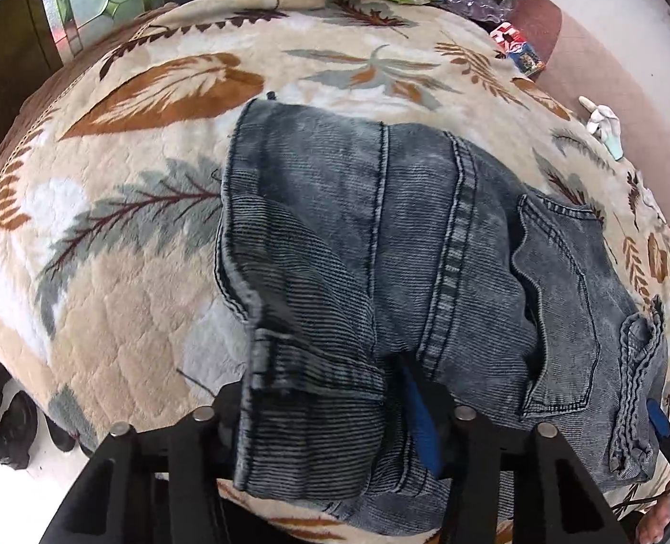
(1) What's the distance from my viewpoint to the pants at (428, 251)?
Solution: 0.109 m.
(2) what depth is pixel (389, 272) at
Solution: 0.108 m.
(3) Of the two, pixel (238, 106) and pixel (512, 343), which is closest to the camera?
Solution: Pixel (512, 343).
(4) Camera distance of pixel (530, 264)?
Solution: 0.130 m.
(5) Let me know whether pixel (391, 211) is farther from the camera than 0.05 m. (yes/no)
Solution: Yes.
